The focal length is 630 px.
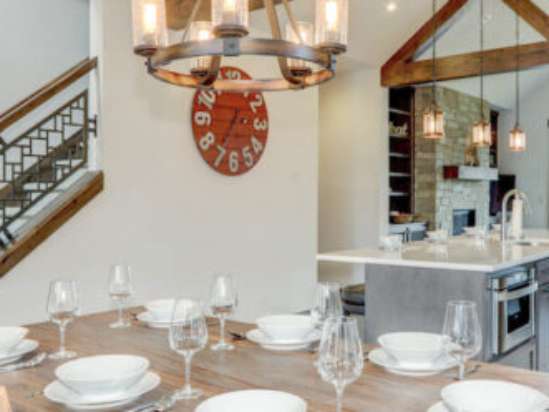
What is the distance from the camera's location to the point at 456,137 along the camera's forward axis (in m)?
8.86

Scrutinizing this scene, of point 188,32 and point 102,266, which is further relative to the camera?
point 102,266

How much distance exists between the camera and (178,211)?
501 centimetres

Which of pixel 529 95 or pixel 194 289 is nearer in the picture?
pixel 194 289

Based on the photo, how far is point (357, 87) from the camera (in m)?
7.35

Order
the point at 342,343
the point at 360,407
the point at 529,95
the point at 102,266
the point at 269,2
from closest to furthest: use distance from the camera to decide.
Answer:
the point at 342,343 < the point at 360,407 < the point at 269,2 < the point at 102,266 < the point at 529,95

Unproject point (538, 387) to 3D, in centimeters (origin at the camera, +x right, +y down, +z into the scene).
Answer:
(69, 47, 162)

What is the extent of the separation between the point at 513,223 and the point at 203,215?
250 centimetres

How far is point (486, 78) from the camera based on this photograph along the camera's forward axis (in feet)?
30.6

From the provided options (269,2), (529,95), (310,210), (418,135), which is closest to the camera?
(269,2)

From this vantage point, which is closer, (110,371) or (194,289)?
(110,371)

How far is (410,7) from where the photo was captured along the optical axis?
6535 mm

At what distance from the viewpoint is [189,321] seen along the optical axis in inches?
60.3

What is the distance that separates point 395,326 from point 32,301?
2279 millimetres

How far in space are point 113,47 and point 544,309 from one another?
345cm

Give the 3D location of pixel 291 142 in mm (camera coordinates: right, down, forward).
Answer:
(170, -618, 5912)

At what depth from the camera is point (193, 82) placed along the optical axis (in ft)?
8.47

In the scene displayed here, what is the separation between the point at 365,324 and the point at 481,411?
258cm

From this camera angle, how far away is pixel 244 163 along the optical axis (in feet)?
18.0

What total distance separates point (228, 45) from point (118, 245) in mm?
2830

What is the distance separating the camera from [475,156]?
9.56 metres

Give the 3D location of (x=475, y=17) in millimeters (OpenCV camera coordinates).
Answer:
(2360, -2210, 6996)

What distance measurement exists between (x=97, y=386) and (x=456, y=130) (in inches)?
318
